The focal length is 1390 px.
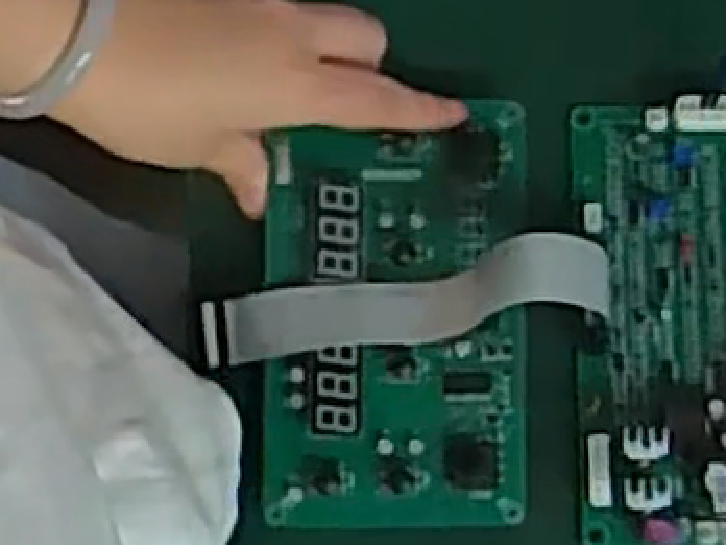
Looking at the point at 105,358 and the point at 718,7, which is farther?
the point at 718,7

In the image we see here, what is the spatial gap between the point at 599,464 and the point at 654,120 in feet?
0.46

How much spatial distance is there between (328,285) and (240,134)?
66 mm

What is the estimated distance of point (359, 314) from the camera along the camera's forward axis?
52.0 centimetres

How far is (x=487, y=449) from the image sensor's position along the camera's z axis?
0.54 metres

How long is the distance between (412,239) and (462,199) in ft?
0.09

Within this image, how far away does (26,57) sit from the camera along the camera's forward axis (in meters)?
0.46

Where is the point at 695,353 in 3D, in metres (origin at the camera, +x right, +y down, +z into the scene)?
(0.132, 0.032, 0.543)

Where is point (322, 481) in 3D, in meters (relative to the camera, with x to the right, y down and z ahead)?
(-0.016, 0.081, 0.538)

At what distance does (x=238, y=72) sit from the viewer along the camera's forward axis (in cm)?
48.3

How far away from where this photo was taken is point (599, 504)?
533mm

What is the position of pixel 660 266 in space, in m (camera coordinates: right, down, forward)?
(0.119, -0.003, 0.552)

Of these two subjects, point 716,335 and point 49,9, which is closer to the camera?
point 49,9

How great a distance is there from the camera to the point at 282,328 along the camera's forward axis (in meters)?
0.53

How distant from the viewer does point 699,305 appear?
547mm

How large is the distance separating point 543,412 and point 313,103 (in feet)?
0.52

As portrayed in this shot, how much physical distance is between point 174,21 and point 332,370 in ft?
0.47

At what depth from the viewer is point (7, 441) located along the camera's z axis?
0.30m

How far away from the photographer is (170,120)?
0.49 metres

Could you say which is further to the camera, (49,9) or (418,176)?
(418,176)

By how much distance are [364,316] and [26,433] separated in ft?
0.73
